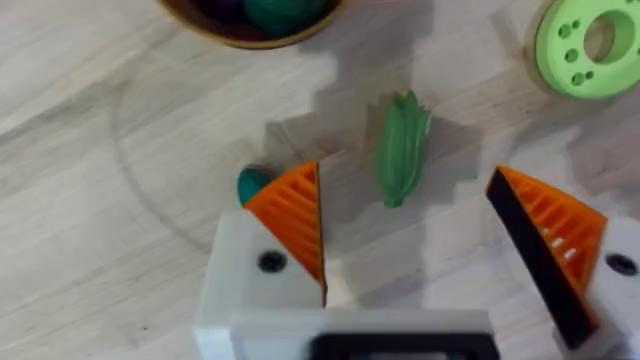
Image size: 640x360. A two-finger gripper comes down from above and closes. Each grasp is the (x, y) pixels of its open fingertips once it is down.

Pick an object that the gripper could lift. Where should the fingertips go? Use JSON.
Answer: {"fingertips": [[365, 139], [431, 156]]}

